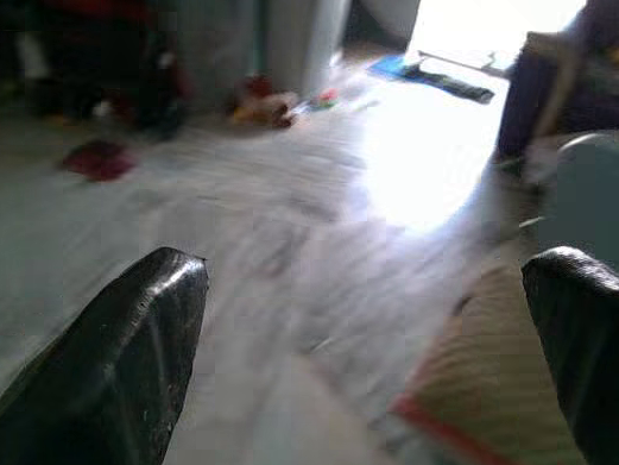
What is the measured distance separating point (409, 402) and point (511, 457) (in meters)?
0.125

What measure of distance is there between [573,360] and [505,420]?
52.2 cm

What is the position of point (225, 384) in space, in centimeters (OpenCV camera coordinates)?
(-17.2, 31.4, 100.8)

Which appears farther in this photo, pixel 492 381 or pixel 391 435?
pixel 391 435

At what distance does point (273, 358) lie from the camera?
1071 millimetres

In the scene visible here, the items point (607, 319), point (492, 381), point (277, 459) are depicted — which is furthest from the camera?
point (277, 459)

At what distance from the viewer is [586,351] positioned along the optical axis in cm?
7.8

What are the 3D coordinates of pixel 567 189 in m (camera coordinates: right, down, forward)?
(0.356, -0.059, 0.651)

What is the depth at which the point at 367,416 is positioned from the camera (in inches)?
38.65

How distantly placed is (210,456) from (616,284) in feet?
3.079

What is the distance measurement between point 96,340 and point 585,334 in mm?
76

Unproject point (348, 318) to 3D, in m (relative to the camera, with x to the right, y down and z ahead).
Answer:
(0.099, 0.211, 1.189)

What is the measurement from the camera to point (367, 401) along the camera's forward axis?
101.1cm

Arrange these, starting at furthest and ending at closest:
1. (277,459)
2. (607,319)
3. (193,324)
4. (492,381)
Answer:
(277,459) > (492,381) > (193,324) > (607,319)

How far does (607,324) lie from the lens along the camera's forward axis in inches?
2.86

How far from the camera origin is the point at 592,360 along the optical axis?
7.7 cm

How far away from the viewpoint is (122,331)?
69 mm

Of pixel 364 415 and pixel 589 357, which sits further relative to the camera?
pixel 364 415

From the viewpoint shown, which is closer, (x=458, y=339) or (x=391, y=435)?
(x=458, y=339)

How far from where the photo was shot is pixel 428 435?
1.888 feet

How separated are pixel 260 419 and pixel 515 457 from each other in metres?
0.551

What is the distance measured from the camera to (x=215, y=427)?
36.79 inches
